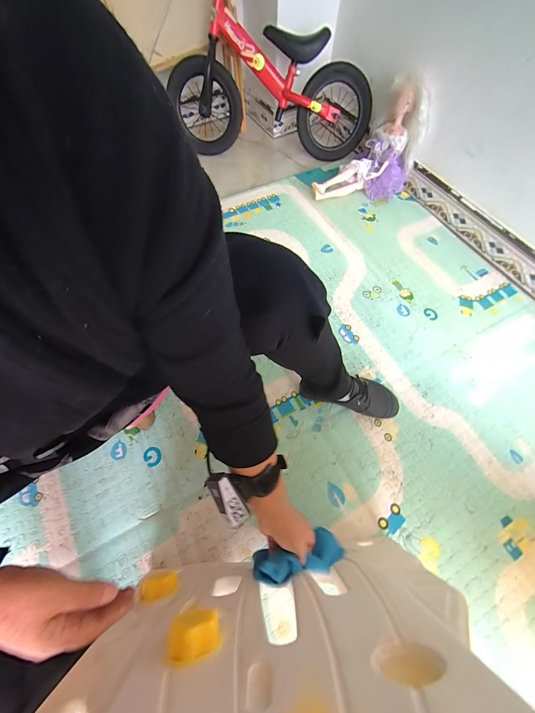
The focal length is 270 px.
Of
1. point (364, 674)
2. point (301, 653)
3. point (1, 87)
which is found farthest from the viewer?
point (301, 653)

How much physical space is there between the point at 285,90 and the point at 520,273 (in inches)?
41.20

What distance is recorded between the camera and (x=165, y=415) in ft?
2.215

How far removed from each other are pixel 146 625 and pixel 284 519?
0.680ft

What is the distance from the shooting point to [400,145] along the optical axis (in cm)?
97.8

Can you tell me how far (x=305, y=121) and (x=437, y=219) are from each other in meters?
0.669

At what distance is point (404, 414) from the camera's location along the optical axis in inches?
27.17

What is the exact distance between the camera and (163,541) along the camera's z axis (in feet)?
1.871

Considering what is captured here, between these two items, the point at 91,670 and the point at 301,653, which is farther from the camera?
the point at 91,670

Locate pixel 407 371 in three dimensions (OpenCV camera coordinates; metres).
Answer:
(0.383, 0.040, 0.747)

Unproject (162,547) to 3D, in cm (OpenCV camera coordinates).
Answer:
(-21.9, 39.8, 56.7)

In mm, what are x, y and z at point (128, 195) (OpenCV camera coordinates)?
(-62, -71, 120)

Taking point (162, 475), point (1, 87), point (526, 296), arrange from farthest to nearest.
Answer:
point (526, 296)
point (162, 475)
point (1, 87)

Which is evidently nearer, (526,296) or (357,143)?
(526,296)

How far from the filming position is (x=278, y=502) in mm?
400

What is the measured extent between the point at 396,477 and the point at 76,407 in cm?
66.2

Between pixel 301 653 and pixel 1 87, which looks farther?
pixel 301 653

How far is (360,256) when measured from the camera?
924 millimetres

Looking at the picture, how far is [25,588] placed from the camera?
24.5 cm

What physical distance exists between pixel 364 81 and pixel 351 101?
0.071 metres

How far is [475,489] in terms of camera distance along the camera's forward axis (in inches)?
24.46

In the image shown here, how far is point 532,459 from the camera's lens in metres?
0.650

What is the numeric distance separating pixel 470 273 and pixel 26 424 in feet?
3.750
